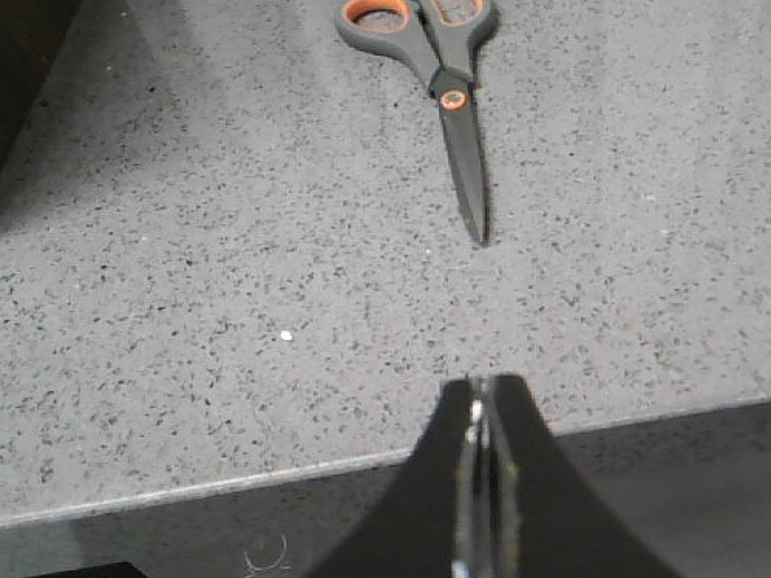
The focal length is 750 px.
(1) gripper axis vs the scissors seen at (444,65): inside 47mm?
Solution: Yes.
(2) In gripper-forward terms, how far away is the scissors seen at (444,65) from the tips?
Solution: About 258mm along the axis.
